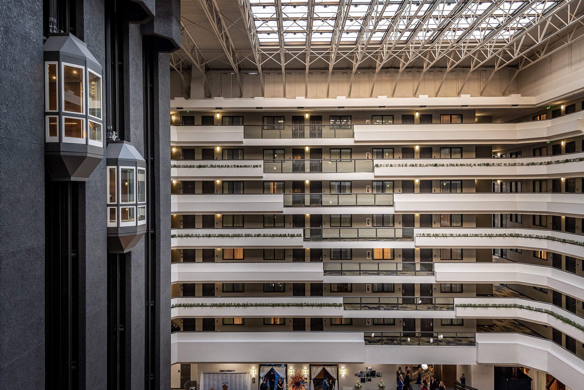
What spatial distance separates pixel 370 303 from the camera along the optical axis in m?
19.8

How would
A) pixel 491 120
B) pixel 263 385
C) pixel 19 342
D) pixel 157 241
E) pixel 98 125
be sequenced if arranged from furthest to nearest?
1. pixel 491 120
2. pixel 263 385
3. pixel 157 241
4. pixel 98 125
5. pixel 19 342

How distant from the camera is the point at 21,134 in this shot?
5.33 m

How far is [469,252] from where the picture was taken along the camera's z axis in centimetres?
2108

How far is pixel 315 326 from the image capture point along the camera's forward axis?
69.1 feet

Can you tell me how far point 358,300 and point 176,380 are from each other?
13.0m

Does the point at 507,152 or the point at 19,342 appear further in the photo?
the point at 507,152

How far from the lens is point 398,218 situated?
2153cm

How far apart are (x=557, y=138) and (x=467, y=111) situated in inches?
205

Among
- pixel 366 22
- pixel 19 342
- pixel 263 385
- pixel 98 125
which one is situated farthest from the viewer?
pixel 263 385

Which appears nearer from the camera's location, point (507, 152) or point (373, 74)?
point (373, 74)

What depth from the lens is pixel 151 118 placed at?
11.4 meters

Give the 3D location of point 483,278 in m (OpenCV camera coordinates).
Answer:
(11.82, 5.14, 19.53)

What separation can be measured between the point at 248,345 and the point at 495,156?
24.7 metres

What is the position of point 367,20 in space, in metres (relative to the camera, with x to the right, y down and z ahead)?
(3.67, -8.47, 15.38)

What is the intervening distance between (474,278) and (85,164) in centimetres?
2109

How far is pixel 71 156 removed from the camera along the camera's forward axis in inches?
240

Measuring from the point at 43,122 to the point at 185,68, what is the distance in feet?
56.5

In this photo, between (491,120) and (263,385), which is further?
(491,120)

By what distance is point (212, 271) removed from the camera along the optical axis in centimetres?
1955

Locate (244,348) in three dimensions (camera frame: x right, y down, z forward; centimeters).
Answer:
(-283, 919, 1894)

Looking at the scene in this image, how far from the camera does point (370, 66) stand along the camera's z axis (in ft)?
70.0

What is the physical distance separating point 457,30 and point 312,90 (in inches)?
353
